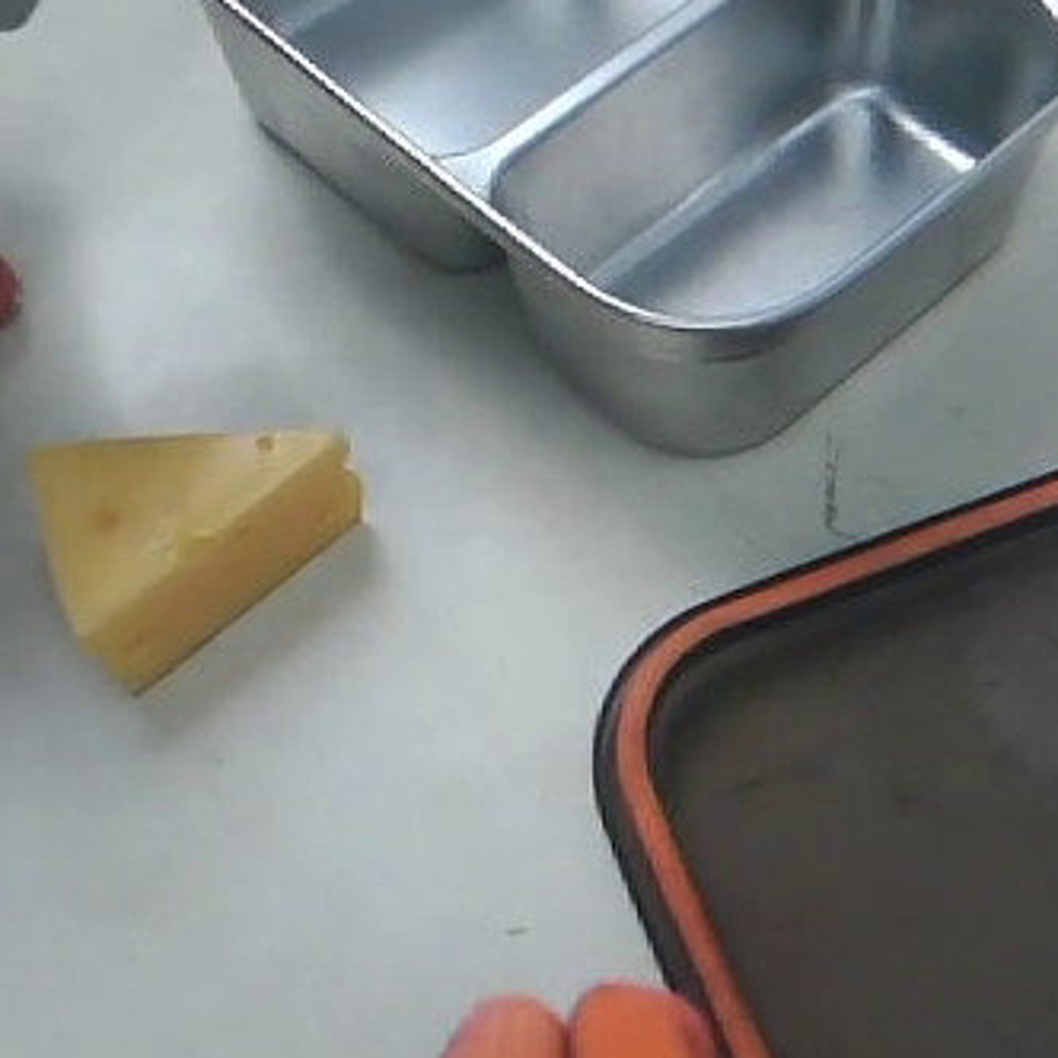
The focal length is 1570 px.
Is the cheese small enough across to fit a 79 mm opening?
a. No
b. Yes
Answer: b. Yes
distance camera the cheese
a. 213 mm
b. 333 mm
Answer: b. 333 mm
